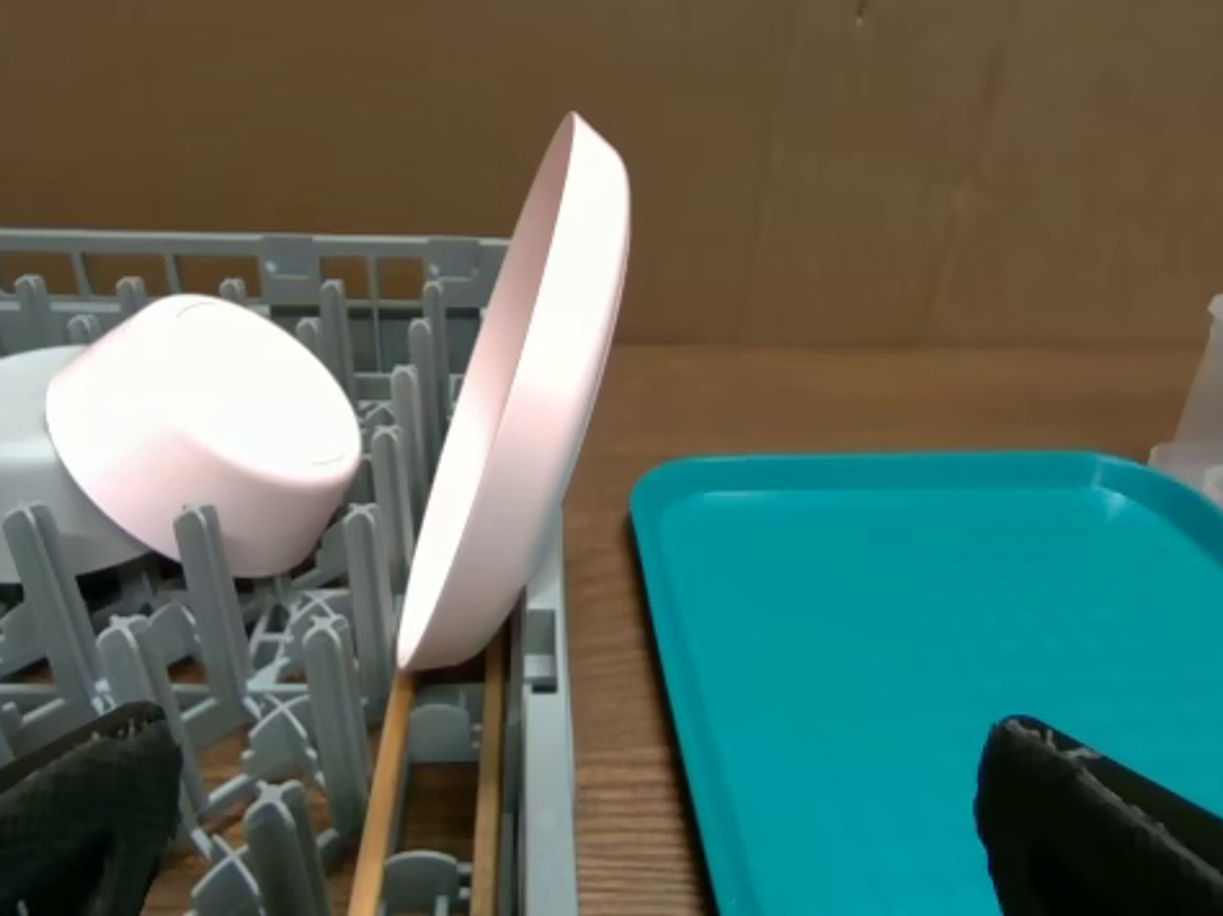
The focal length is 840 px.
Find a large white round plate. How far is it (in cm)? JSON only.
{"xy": [519, 419], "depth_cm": 19.0}
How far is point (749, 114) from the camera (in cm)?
54.4
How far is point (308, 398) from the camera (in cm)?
33.5
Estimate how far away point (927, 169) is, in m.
0.571
